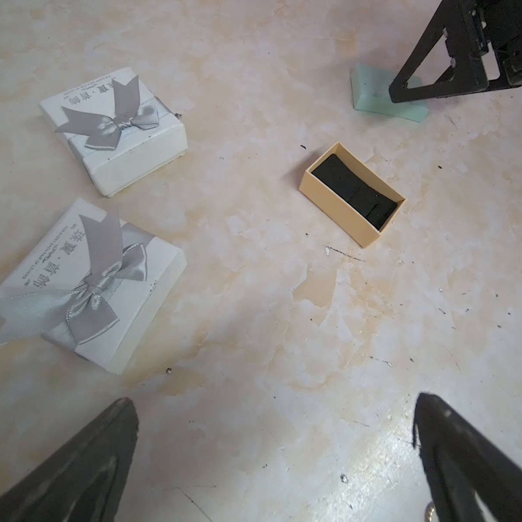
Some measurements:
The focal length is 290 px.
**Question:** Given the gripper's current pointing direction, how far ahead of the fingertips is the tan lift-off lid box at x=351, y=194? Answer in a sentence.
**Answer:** Measured along the approach axis, the fingertips are short of the tan lift-off lid box at x=351, y=194 by 184 millimeters.

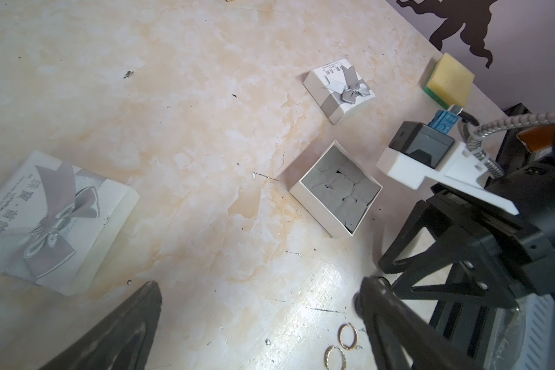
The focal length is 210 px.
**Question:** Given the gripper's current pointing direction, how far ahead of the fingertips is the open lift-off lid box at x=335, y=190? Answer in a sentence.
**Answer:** Measured along the approach axis, the fingertips are short of the open lift-off lid box at x=335, y=190 by 130 millimeters.

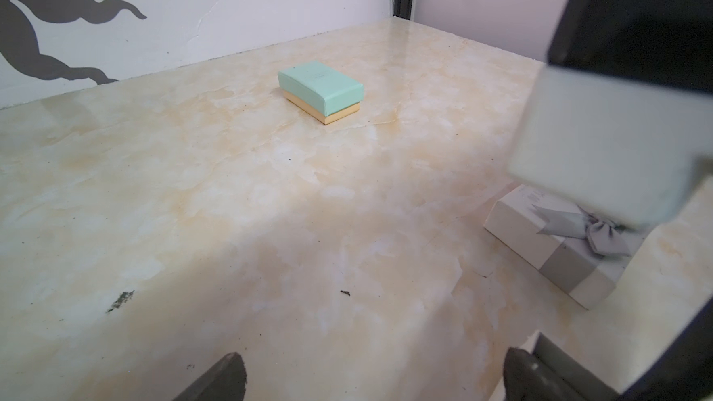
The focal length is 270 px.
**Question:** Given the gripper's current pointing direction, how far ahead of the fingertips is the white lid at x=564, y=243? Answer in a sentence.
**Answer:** Measured along the approach axis, the fingertips are short of the white lid at x=564, y=243 by 72 millimeters.

